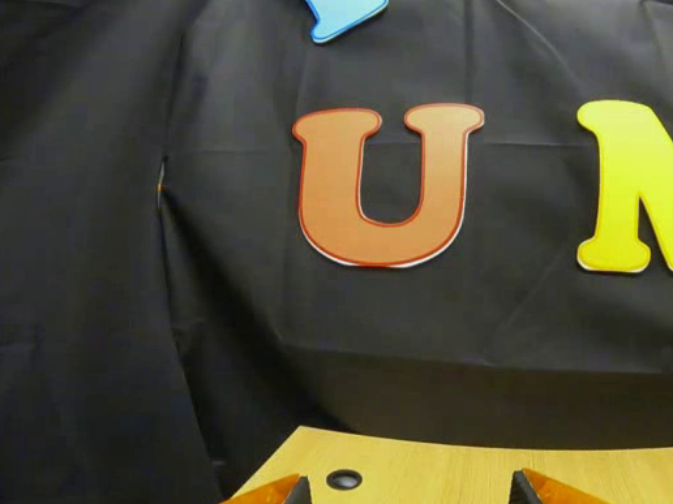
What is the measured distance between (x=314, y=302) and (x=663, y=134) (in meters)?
0.632

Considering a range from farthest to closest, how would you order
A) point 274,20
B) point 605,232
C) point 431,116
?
point 274,20 → point 431,116 → point 605,232

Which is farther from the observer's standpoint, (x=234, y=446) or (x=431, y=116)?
(x=234, y=446)

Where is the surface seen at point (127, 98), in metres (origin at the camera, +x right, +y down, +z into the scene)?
(-0.393, -0.325, 0.639)

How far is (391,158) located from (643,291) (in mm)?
447

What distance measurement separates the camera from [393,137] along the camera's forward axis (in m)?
0.632

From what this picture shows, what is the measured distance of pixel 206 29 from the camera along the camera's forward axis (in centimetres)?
72.5

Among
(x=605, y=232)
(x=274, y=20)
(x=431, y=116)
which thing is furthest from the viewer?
(x=274, y=20)

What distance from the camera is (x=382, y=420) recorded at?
62.8 centimetres

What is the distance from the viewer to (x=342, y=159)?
0.657 metres

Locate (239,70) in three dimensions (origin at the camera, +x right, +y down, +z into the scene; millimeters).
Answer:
(-200, -395, 712)

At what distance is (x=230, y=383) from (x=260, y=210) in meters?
0.366

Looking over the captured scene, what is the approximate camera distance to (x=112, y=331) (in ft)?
2.021

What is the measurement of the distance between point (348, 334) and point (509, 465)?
1.144 ft

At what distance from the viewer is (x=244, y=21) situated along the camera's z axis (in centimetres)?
72.6

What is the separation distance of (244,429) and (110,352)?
1.036 ft

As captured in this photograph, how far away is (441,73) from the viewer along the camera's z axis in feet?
2.012

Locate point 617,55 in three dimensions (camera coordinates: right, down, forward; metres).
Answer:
(0.421, -0.390, 0.486)

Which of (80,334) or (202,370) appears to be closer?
(80,334)

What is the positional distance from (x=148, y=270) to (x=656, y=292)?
0.825 meters

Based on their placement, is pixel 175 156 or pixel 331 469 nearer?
pixel 331 469

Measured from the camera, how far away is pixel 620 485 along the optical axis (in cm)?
40.1

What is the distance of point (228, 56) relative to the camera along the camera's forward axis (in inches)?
28.17
